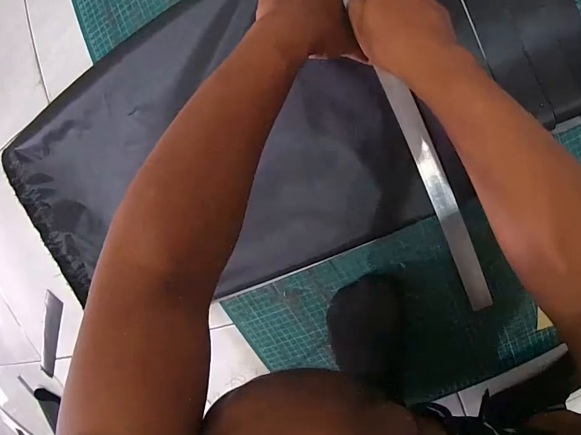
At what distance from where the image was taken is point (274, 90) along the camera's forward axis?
10.53 inches

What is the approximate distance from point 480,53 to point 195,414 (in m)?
0.423

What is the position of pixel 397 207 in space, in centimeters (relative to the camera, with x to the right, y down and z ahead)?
(12.3, -1.1, 43.4)

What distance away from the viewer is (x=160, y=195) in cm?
21.7

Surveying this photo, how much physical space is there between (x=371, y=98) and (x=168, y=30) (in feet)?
0.838

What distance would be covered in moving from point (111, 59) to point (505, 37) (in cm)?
47.7

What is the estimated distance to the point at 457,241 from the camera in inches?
17.02

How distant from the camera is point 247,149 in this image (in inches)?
10.06

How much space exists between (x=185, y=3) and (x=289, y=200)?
0.270m

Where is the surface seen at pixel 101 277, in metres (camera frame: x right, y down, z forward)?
(-0.107, 0.035, 0.198)

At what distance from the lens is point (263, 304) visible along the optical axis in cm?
52.1

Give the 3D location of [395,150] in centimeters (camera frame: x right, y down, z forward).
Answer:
(11.5, -7.4, 41.1)

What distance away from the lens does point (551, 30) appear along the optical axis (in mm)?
326

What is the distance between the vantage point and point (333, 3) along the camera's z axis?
0.317 meters

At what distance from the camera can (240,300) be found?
0.527 m

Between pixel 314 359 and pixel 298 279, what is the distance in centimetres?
13.2

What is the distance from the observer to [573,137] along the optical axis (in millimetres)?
369

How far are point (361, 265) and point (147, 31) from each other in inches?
15.55
